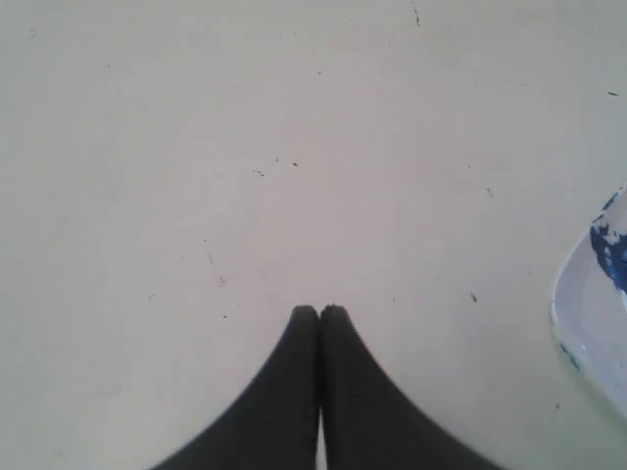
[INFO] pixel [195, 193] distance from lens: 28 cm
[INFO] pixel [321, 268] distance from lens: 25 cm
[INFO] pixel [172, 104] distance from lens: 33 cm
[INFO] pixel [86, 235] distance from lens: 26 cm
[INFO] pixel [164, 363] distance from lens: 22 cm
